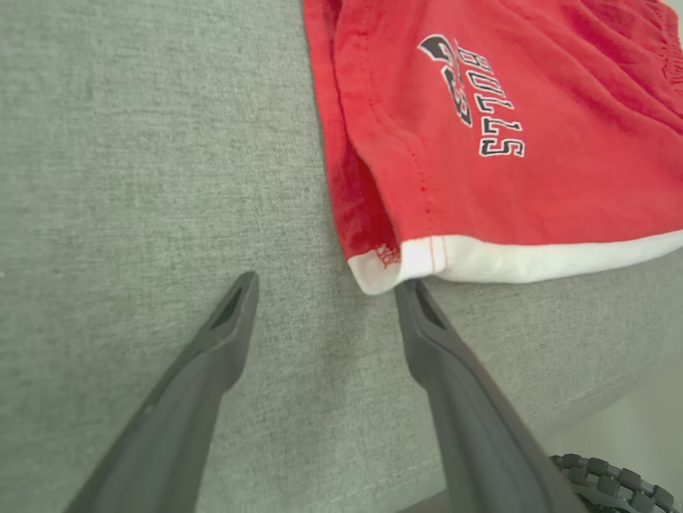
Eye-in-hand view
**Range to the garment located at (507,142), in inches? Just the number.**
5.9

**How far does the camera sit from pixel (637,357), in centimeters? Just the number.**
19.8

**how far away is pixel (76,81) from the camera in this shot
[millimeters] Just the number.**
89

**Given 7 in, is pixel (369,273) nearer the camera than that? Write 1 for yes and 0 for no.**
1

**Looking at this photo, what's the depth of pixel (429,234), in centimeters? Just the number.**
9.9

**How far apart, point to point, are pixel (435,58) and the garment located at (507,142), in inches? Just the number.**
1.9

